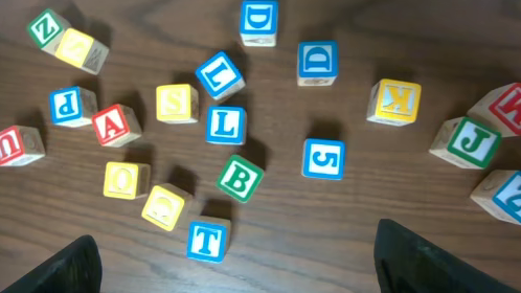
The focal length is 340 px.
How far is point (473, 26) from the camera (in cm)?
28.5
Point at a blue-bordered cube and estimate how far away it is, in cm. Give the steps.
Location: (324, 153)
Opposite edges: (304, 157), (344, 161)
Apparent size = √((344 - 304)² + (161 - 157)²) = 40 px
True size ≈ 3.1 cm
Distance from the camera = focal length × true size / apparent size = 340 × 3.1 / 40 = 26.4 cm
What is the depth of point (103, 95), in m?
0.335
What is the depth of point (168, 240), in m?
0.312
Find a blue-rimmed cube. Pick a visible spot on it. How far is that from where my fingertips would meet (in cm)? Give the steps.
Where the fingertips would meet: at (226, 259), depth ≈ 9.5 cm
Blue-rimmed cube: at (258, 16), depth ≈ 28.5 cm
Ahead = object depth - fingertip depth = 28.5 - 9.5 = 19.0 cm
Right of the fingertips ≈ 2.7 cm
Down from the fingertips ≈ -13.4 cm
Straight-line distance = √(ahead² + right² + down²) = √(19.0² + 2.7² + (-13.4)²) = 23.4 cm
